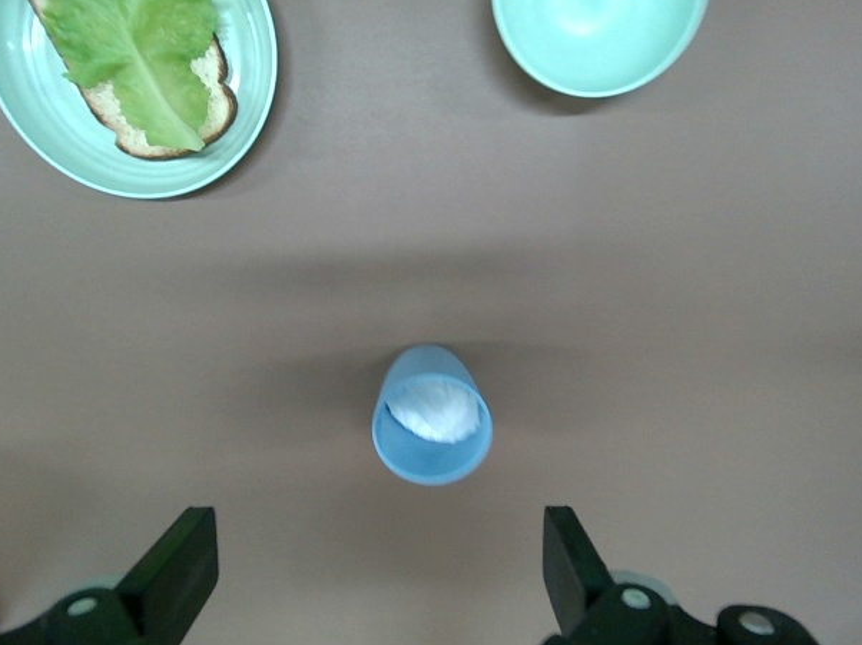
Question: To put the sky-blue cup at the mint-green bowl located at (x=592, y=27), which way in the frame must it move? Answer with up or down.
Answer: up

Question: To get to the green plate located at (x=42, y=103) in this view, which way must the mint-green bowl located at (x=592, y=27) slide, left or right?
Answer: left

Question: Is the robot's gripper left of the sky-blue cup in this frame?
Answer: yes

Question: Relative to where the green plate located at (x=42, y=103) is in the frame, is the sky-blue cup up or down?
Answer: down

